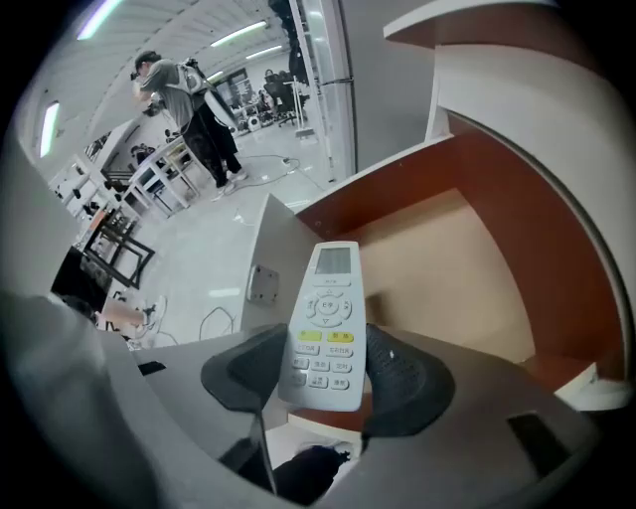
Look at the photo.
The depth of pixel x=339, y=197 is 9 inches.
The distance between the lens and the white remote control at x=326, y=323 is 4 inches.
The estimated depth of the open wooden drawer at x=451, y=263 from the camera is 6 inches.
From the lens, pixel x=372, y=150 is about 20 inches away.
